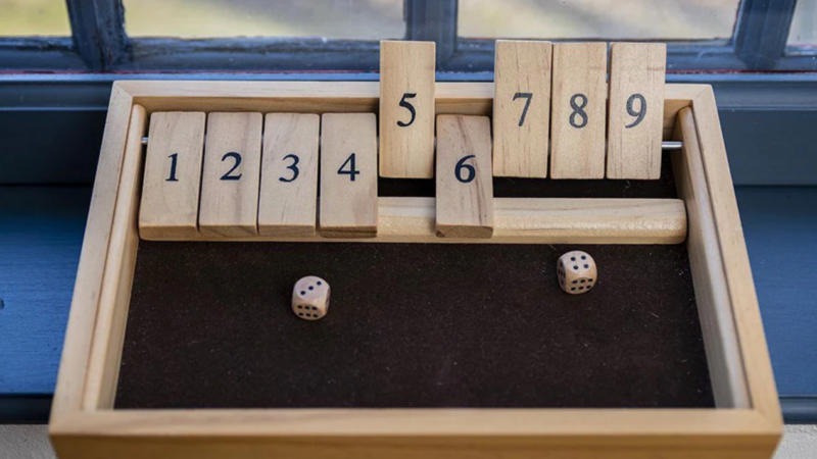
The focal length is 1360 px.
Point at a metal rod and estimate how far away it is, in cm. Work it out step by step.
Location: (665, 145)
Edge pixels: (142, 141), (681, 145)
Size in the image = sqrt((681 - 142)**2 + (145 - 141)**2) = 539 px
Physical size ~ 22.3 cm
Depth = focal length * physical size / size in the image = 1360 * 22.3 / 539 = 56.3 cm
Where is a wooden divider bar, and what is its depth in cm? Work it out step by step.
Location: (524, 222)
Edge pixels: (148, 239), (683, 218)
Size in the image = sqrt((683 - 148)**2 + (239 - 218)**2) = 535 px
Physical size ~ 21.7 cm
Depth = focal length * physical size / size in the image = 1360 * 21.7 / 535 = 55.2 cm
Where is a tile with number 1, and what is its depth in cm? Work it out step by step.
Location: (172, 175)
Edge pixels: (164, 238), (180, 111)
Size in the image = sqrt((180 - 164)**2 + (238 - 111)**2) = 128 px
Physical size ~ 5.1 cm
Depth = focal length * physical size / size in the image = 1360 * 5.1 / 128 = 54.2 cm
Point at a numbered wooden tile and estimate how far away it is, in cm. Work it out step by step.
Location: (406, 109)
Edge pixels: (406, 42), (406, 177)
Size in the image = 177 - 42 = 135 px
Physical size ~ 5.5 cm
Depth = focal length * physical size / size in the image = 1360 * 5.5 / 135 = 55.4 cm
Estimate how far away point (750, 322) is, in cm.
50.9
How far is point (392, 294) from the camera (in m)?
0.55
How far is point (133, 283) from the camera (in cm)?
54.5
